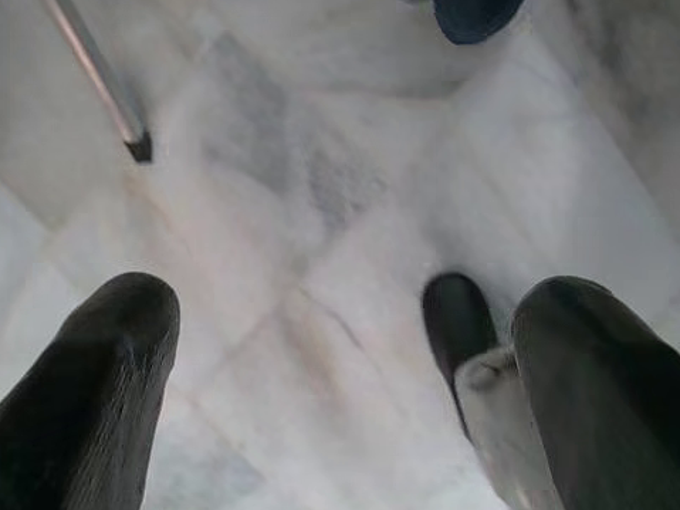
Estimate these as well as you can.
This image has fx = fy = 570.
> How far does the camera sit from the marble floor at column 277, row 229? Answer in m. Roughly is fine. Leave out the unit.
0.64
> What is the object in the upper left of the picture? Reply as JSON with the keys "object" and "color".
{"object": "thin metal leg or pole with a black tip", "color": "silver"}
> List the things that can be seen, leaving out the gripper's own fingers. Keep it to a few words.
Metal leg with a black tip, dark shoe with a light trouser leg, dark blue rounded object, tiled floor
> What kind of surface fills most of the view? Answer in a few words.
Pale, veined marble tiles
